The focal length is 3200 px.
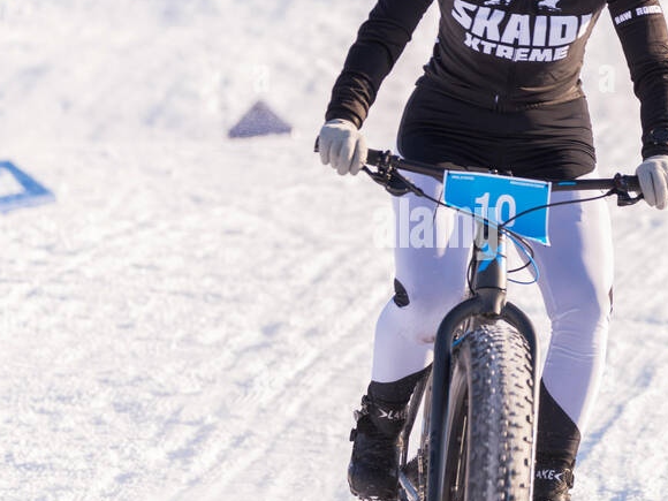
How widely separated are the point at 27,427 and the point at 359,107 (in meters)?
5.04

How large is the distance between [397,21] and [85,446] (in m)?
4.47

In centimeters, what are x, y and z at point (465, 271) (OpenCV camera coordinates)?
(35, 5, 840)

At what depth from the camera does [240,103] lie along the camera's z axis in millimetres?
28759

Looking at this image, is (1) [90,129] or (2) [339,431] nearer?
(2) [339,431]

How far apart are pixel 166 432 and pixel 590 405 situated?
490 centimetres

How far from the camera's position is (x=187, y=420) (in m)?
13.2

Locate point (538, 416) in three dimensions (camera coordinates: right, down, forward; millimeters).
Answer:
(516, 419, 8062)

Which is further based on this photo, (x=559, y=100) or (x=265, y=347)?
(x=265, y=347)

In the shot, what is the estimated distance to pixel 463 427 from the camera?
301 inches

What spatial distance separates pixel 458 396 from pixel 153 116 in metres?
20.7

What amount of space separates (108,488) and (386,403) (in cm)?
299

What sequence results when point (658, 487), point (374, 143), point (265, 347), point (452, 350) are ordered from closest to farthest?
1. point (452, 350)
2. point (658, 487)
3. point (265, 347)
4. point (374, 143)

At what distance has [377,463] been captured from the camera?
878cm

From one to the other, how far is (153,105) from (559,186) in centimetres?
2104

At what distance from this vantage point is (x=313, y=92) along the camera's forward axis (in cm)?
2933

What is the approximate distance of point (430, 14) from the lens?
31308 mm

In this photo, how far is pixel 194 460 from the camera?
12.2 meters

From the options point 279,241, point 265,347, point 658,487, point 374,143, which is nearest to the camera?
point 658,487

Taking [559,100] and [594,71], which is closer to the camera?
[559,100]

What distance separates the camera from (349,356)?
15.2 metres

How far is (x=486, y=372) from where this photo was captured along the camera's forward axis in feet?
23.8

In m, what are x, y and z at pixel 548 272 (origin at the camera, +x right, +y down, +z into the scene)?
(0.55, 0.06, 8.21)
